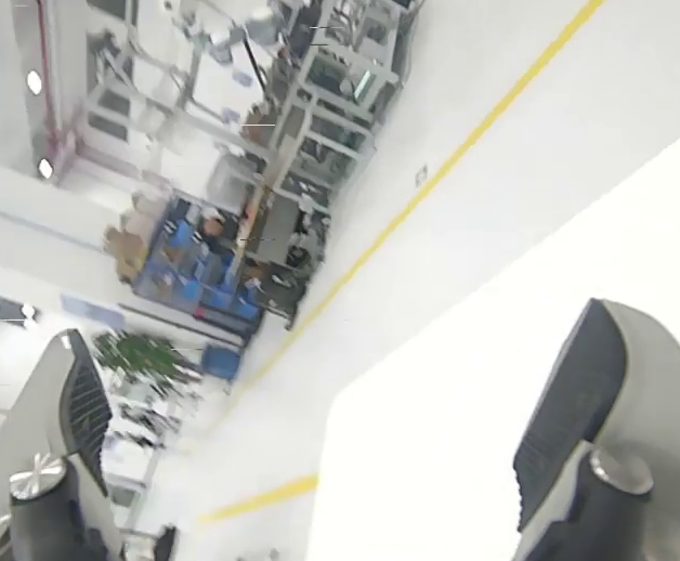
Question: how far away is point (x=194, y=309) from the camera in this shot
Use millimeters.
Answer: Looking through the camera, point (x=194, y=309) is about 5189 millimeters away.

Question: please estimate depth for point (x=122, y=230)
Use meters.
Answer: Point (x=122, y=230) is at a depth of 5.034 meters.

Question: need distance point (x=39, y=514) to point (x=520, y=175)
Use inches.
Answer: Point (x=39, y=514) and point (x=520, y=175) are 84.4 inches apart.

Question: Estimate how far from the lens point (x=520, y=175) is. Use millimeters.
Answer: The z-distance from the camera to point (x=520, y=175) is 2020 millimeters.

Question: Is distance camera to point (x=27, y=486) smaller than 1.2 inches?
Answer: No.

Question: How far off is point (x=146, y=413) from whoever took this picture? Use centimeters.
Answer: Seen from the camera, point (x=146, y=413) lies at a depth of 636.4 centimeters.

